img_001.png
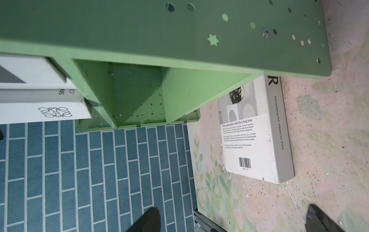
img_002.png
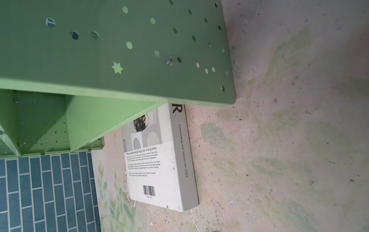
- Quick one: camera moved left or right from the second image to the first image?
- Left
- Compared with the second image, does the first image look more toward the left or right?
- Left
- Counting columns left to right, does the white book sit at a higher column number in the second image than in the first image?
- No
